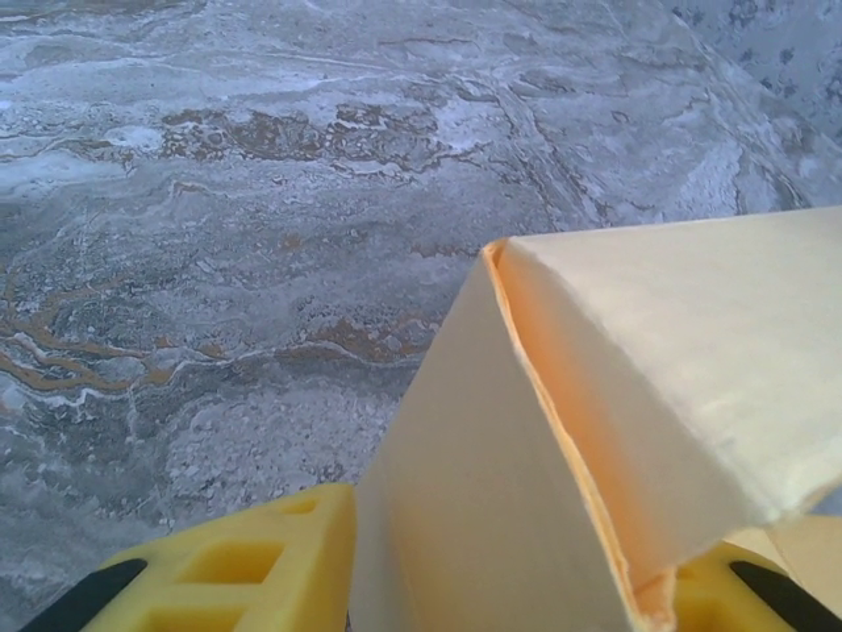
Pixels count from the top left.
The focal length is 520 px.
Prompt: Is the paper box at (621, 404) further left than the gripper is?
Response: no

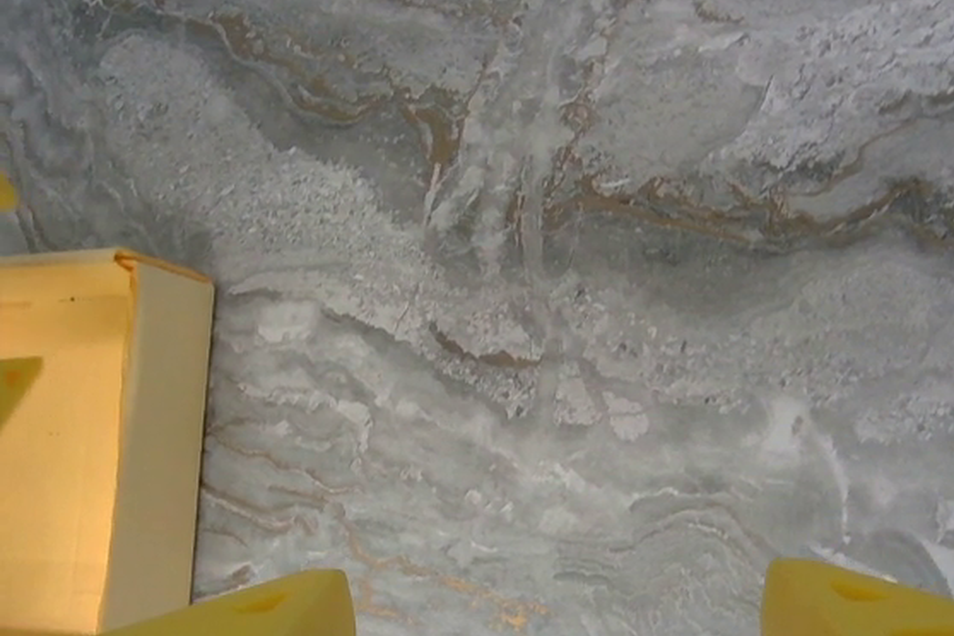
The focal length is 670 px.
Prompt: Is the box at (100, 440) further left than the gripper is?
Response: yes

